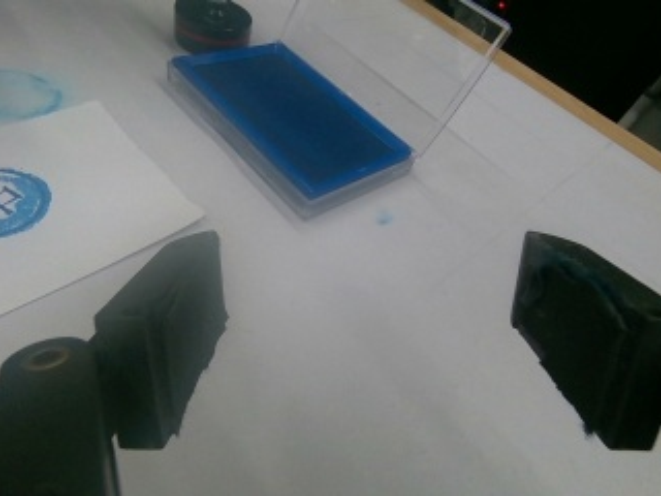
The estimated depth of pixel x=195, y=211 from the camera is 8 inches.
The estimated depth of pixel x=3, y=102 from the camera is 9 inches.
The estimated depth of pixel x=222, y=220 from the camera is 9 inches.
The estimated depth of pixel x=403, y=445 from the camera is 7 inches.
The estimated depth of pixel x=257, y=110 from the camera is 10 inches.
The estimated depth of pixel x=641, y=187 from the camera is 14 inches.
